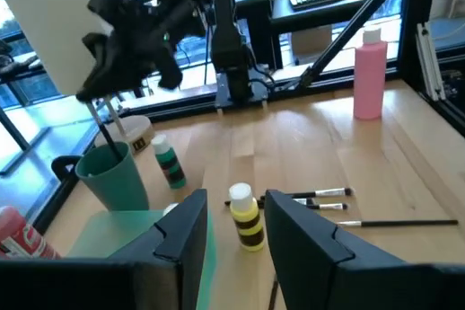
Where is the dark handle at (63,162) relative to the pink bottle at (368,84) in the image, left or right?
Left.

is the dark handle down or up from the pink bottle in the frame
Down.

